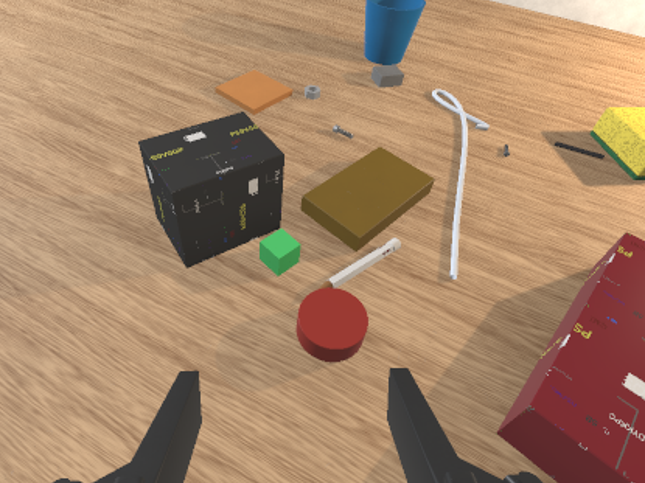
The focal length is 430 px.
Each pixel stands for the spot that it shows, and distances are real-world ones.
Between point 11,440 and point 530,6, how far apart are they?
1056mm

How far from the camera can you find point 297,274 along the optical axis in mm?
383

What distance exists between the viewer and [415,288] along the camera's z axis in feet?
1.274

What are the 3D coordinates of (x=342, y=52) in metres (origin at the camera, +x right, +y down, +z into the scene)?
(0.031, -0.303, 0.680)

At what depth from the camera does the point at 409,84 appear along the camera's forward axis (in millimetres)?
631

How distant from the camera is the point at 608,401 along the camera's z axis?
0.930 feet

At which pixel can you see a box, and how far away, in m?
(215, 185), 0.325 m

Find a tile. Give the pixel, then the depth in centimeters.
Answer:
[254, 92], 55.9 centimeters

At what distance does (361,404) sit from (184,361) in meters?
0.133

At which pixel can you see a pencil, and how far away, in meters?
(362, 264), 0.386 meters

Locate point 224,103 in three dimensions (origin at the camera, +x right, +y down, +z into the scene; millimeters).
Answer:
(-129, -181, 550)

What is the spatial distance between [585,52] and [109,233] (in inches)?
32.36

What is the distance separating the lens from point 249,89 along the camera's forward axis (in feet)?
1.848

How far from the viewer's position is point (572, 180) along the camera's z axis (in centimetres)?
51.7

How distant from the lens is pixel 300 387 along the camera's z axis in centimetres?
31.7

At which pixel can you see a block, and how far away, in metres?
[280,252], 0.365 metres

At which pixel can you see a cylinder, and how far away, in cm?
(331, 325), 32.9 cm

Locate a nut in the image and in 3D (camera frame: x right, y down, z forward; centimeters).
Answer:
(311, 92), at (-1.6, -20.0, 57.0)

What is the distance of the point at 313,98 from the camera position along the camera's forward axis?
1.888 ft
